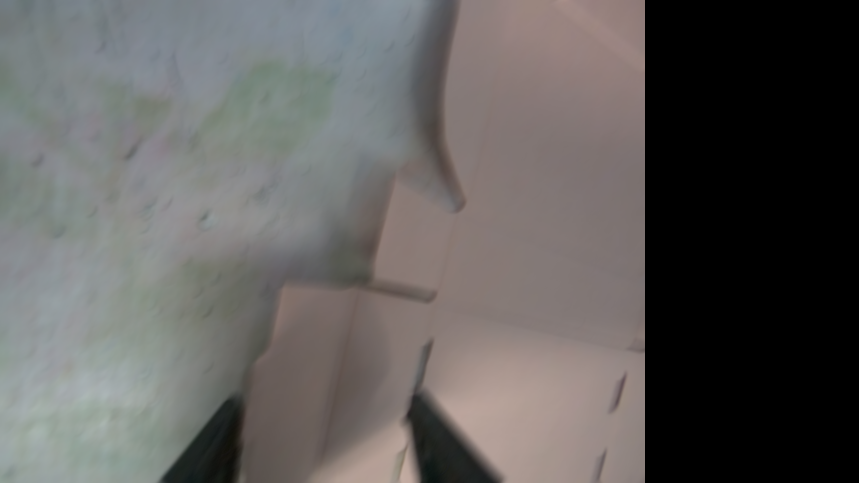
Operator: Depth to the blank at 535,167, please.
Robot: 133 millimetres
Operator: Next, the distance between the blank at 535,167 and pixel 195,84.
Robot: 151 millimetres
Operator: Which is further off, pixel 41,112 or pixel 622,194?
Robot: pixel 622,194
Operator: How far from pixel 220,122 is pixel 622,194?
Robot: 209 millimetres
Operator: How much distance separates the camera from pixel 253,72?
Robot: 96 millimetres
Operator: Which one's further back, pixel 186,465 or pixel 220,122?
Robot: pixel 220,122
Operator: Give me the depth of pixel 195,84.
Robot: 91 millimetres
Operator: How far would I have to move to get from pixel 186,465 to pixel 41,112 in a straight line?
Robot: 99 millimetres
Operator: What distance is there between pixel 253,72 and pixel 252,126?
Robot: 17 millimetres
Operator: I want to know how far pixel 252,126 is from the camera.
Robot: 96 millimetres
